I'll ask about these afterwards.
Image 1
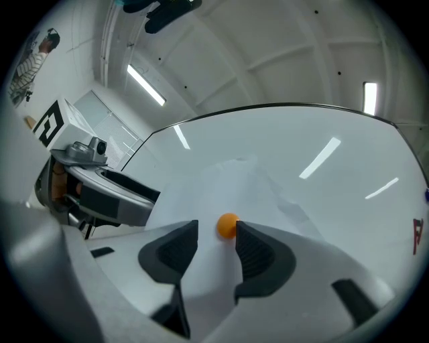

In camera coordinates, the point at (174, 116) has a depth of 301.7cm.
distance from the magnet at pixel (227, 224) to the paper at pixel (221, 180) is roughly 7.1cm
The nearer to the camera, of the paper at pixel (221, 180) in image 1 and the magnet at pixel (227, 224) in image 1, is the magnet.
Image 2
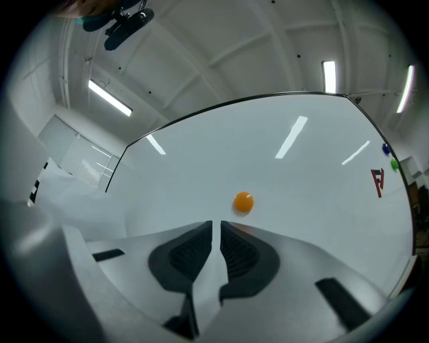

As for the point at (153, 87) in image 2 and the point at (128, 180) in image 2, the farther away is the point at (153, 87) in image 2.
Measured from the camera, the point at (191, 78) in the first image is 200.6cm away.
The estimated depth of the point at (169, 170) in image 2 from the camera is 25.6cm.
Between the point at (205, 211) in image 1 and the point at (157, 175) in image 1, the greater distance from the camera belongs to the point at (157, 175) in image 1.
